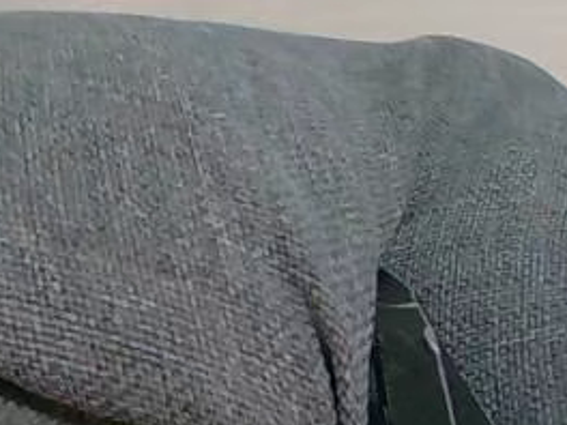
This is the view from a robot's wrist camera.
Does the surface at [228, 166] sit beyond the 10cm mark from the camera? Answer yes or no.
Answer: no
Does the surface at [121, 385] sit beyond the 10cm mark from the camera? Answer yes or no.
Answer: no
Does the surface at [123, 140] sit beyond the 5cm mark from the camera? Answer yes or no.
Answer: yes
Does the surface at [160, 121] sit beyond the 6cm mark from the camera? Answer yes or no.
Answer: yes
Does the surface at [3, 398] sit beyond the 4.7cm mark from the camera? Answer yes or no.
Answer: yes
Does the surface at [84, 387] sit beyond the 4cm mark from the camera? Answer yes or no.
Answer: yes
